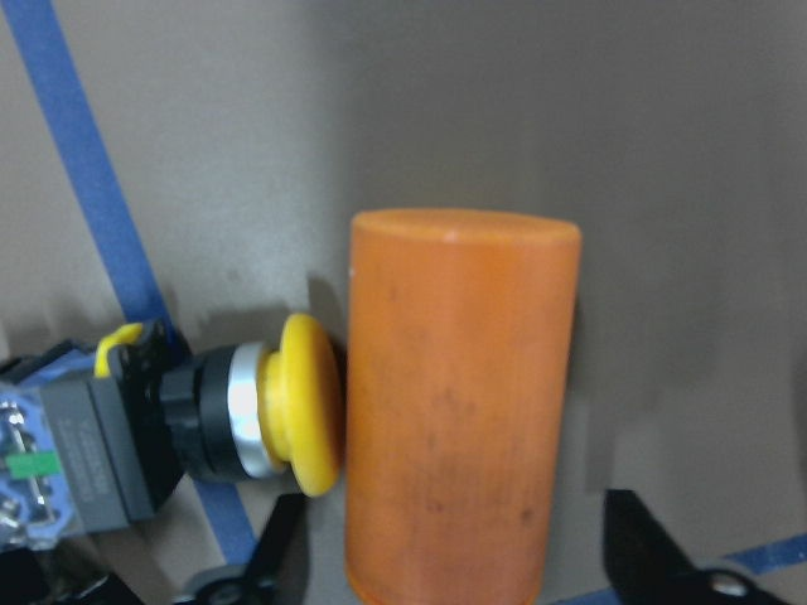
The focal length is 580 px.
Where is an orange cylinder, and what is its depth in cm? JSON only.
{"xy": [463, 293], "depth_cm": 10.3}
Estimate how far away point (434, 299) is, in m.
0.104
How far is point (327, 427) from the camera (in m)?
0.126
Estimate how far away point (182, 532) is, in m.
0.158
